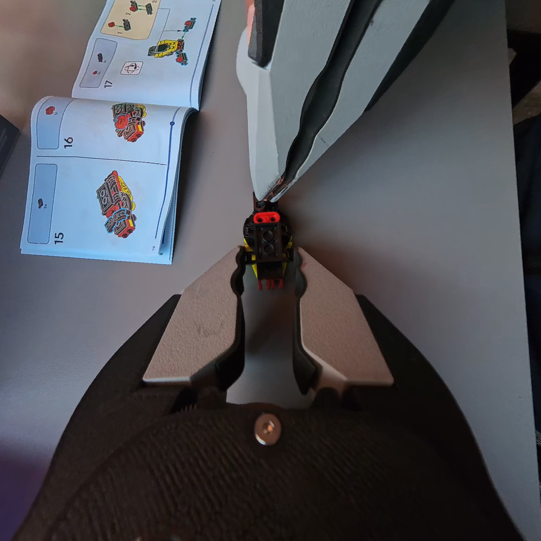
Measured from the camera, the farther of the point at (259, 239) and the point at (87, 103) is the point at (87, 103).
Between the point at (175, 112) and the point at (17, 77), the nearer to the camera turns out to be the point at (175, 112).
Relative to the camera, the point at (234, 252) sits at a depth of twelve centimetres.
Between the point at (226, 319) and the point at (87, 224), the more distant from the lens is the point at (87, 224).
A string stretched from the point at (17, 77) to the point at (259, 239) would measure twenty-six centimetres.
